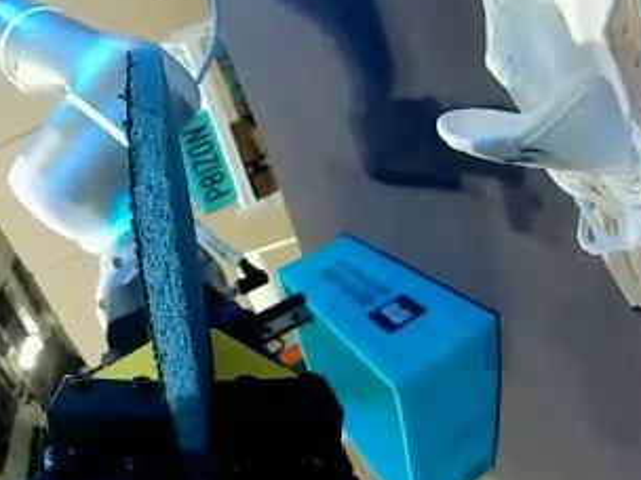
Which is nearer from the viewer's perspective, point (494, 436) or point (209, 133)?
point (494, 436)

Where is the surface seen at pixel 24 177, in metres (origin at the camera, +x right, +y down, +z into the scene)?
(-0.226, -0.043, 0.287)

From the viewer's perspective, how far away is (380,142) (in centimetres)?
53.7

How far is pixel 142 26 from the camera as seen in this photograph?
1744 millimetres

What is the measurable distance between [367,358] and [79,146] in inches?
14.06

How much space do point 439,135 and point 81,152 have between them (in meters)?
0.33

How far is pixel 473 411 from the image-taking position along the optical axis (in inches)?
19.61

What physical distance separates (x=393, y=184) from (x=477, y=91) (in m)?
0.22

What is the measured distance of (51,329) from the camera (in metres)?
6.43

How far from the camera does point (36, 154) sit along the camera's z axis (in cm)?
28.7

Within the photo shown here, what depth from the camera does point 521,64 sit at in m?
0.19

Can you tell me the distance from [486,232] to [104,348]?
104.46 inches

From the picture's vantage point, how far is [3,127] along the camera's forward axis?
167.2 centimetres

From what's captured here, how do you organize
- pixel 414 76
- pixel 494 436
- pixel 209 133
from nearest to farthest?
pixel 414 76
pixel 494 436
pixel 209 133

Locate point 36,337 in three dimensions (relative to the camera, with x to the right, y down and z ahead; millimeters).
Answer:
(-4566, 1851, 6269)

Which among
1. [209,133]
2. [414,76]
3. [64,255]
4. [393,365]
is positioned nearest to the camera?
[414,76]

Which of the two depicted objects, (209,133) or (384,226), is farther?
(209,133)

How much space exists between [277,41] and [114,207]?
0.45 metres

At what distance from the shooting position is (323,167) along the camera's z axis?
2.411 feet

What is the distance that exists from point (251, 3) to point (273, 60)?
103 millimetres

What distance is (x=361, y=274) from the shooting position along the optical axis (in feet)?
2.10

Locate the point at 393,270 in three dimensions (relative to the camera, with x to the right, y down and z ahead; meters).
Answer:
(0.103, 0.044, 0.622)

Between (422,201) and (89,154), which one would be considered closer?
(89,154)
